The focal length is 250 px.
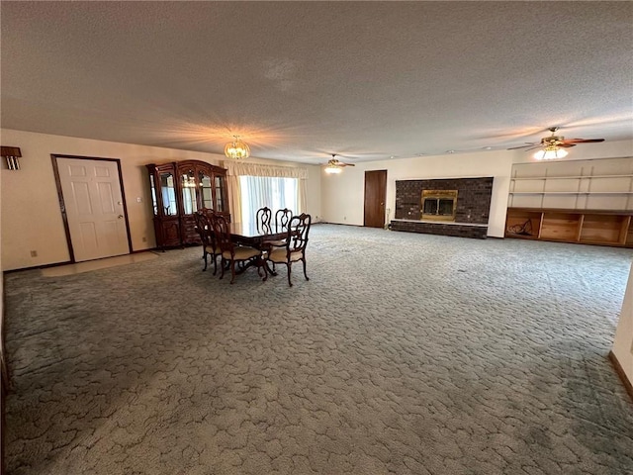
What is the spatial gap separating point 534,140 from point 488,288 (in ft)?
11.6

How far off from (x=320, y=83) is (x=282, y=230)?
2464 millimetres

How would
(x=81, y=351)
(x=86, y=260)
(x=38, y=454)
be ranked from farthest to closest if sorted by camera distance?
(x=86, y=260)
(x=81, y=351)
(x=38, y=454)

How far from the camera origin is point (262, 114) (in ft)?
10.5

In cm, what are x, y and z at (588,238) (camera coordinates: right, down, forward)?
(649, 4, 600)

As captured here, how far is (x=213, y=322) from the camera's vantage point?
2.61 meters

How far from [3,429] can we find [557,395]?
335cm

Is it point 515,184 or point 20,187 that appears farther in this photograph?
point 515,184

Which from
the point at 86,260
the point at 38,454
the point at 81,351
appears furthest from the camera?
the point at 86,260

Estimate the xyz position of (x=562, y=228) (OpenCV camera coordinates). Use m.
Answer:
(6.13, -0.23, 6.28)

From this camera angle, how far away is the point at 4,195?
3.99 meters

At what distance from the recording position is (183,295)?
326cm

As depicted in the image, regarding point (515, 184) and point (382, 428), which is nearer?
point (382, 428)

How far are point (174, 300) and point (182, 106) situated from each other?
2297 mm

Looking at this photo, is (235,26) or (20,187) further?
(20,187)

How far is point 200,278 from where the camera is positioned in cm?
387

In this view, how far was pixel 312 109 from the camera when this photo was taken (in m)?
3.06

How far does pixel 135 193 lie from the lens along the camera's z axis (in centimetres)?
539

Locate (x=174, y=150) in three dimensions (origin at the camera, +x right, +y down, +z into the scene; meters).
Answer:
(-3.29, -2.00, 5.83)

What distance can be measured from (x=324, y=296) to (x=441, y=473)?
2.11m

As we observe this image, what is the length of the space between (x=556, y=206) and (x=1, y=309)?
396 inches

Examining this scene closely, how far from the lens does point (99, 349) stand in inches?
85.6

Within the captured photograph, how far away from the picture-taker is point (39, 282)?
3.72 m
